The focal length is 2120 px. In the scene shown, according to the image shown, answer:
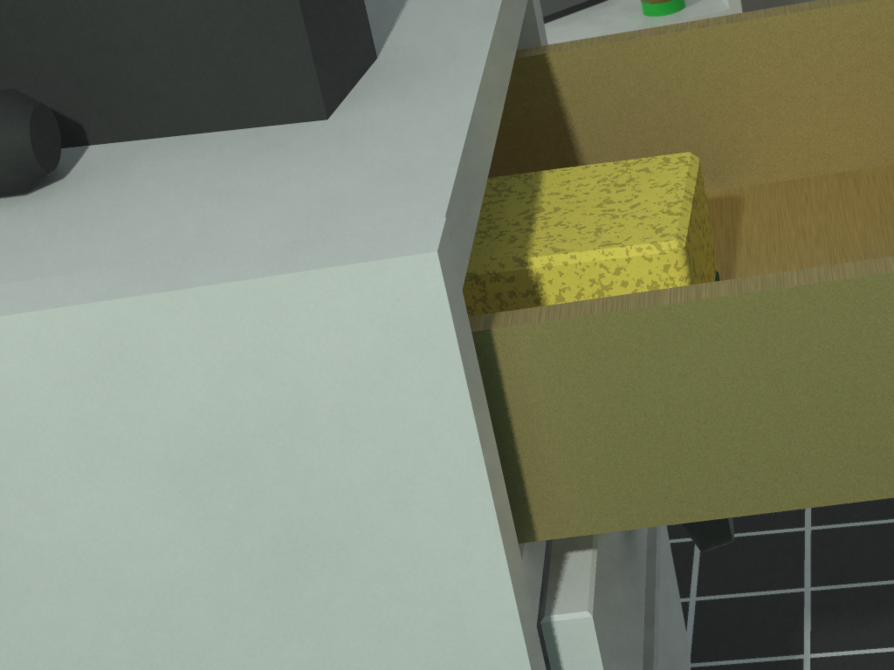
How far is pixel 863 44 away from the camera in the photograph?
60.9 centimetres

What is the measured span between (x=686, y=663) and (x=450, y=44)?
254mm

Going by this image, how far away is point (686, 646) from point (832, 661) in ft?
0.619

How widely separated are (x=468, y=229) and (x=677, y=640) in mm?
256

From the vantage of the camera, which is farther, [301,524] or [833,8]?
[833,8]

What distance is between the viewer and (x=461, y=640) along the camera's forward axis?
1.502ft

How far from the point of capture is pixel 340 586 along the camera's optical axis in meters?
0.455

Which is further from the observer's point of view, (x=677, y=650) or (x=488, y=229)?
(x=677, y=650)

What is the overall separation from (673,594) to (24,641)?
27.5 centimetres

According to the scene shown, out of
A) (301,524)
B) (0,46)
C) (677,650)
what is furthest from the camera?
(677,650)

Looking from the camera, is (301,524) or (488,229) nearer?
(301,524)

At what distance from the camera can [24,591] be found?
1.522ft

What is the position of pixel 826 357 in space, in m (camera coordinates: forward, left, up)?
(0.450, -0.080, -0.005)

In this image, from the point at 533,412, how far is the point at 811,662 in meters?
0.452

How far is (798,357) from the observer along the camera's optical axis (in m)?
0.451

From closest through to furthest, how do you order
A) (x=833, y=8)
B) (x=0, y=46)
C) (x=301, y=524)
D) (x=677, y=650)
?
(x=301, y=524), (x=0, y=46), (x=833, y=8), (x=677, y=650)

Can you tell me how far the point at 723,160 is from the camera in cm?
62.9

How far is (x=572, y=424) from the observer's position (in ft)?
1.521

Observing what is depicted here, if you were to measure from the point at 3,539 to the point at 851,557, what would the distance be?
22.07 inches

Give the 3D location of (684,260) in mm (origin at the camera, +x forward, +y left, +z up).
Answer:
(506, -57, 18)

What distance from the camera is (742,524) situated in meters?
0.987

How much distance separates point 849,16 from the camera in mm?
606

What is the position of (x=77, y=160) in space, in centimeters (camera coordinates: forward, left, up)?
(51.9, 9.0, 4.3)
